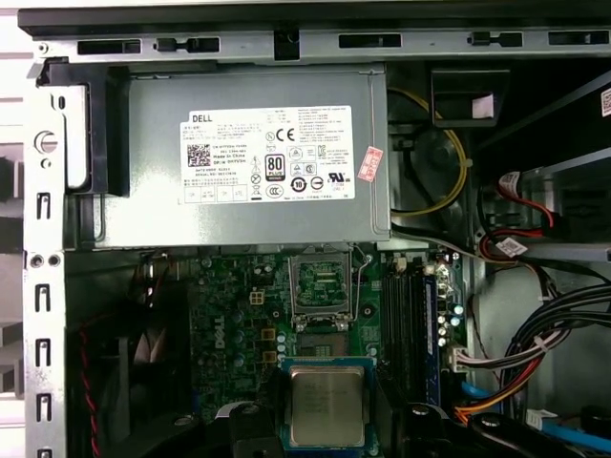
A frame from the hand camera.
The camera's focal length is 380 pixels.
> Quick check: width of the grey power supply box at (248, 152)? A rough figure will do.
My estimate is 0.08 m.
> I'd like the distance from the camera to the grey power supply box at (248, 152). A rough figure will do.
Roughly 0.17 m from the viewpoint.
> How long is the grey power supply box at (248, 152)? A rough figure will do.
0.11 m end to end.
